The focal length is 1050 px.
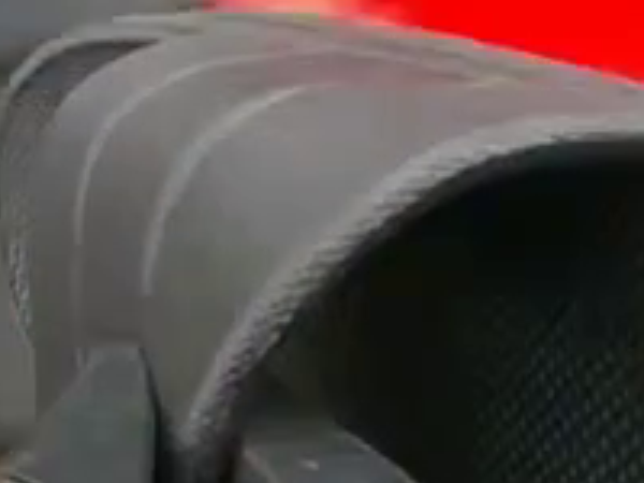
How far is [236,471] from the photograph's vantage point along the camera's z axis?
8.1 centimetres

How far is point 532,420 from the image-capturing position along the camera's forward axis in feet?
0.486

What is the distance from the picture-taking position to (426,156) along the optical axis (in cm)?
8.8

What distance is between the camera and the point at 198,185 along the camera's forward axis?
0.356 ft

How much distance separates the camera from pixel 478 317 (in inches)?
5.93

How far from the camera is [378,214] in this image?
0.086m

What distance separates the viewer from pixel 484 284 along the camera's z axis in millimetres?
150

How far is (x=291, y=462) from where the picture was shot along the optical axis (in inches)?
3.07

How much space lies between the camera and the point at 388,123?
9.8cm
